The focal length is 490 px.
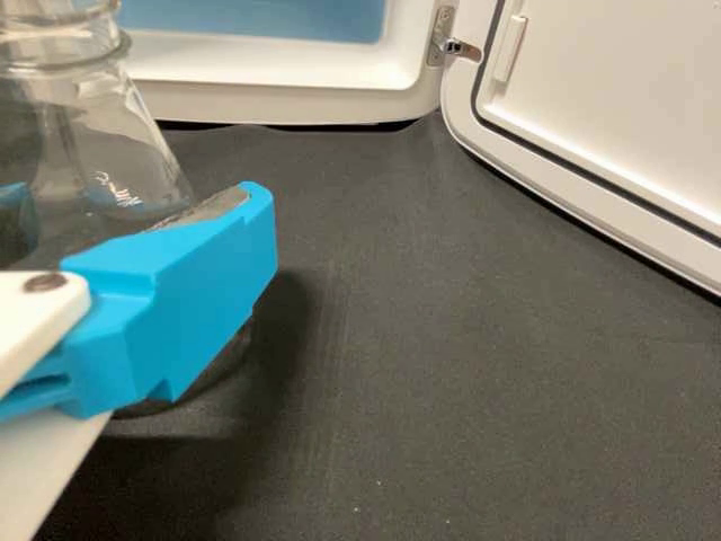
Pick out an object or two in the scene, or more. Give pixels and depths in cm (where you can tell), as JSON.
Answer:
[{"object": "clear glass flask", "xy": [90, 124]}, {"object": "white incubator", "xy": [282, 90], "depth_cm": 31.1}]

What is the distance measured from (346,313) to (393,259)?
0.144ft

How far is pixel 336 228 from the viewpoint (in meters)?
0.251

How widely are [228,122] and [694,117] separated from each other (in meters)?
0.253

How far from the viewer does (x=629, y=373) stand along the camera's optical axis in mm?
201

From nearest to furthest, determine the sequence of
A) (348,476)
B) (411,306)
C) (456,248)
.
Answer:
(348,476)
(411,306)
(456,248)

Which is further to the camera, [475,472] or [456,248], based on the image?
[456,248]

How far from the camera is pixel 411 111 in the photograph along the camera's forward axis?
0.339 meters

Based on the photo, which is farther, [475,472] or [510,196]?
[510,196]

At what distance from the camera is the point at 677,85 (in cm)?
22.3

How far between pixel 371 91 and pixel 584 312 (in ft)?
0.634

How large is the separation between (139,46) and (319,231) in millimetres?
197

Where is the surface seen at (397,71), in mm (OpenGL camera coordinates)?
(28, 139, -342)

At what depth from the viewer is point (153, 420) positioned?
0.163 metres

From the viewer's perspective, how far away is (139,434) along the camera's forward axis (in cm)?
16.0

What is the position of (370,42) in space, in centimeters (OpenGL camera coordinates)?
(1.1, 17.6, -37.9)

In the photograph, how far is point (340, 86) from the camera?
0.318m

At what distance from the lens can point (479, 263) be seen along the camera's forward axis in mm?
243
